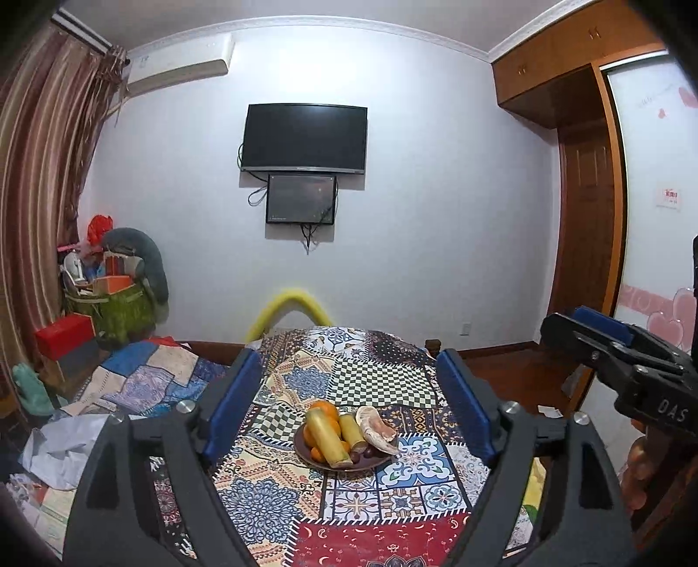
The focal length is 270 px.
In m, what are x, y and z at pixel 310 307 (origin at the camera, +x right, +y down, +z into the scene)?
(-0.246, 0.163, 1.674)

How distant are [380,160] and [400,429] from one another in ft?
4.954

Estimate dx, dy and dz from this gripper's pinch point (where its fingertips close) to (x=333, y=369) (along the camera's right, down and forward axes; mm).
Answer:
(-46, 210, 590)

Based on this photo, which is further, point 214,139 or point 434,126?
point 434,126

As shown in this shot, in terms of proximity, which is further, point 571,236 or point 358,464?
point 571,236

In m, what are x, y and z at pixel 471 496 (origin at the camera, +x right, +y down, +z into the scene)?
(0.193, 0.343, 0.290)

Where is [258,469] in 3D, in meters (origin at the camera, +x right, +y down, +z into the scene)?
(-0.152, 0.311, 0.343)

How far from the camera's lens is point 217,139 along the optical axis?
4.532ft

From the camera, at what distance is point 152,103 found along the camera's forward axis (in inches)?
47.88

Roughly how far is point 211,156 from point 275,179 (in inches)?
19.27

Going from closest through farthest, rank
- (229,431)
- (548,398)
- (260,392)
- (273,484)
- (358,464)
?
(229,431) < (273,484) < (358,464) < (260,392) < (548,398)

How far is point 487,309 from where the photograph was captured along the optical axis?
1910 mm

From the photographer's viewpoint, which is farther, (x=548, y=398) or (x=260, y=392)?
(x=548, y=398)

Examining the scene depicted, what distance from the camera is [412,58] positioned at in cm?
140.3

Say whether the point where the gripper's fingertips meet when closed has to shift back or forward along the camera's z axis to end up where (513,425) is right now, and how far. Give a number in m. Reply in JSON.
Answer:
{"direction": "back", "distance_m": 0.070}

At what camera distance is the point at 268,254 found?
5.205 ft

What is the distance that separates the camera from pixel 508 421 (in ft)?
0.210

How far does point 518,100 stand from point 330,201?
1.637 m

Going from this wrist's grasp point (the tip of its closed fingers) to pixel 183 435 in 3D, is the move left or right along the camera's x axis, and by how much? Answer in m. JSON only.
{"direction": "left", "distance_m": 0.048}

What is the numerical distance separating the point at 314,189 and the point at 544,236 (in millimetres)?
1919

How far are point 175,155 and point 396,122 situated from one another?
1.474m

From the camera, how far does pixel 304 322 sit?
169.9 centimetres

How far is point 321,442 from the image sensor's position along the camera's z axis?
0.371 metres

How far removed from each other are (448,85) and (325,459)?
2.191 metres

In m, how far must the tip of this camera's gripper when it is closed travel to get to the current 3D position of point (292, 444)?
0.412

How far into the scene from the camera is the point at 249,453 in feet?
1.211

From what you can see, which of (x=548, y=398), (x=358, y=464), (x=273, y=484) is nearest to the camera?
(x=273, y=484)
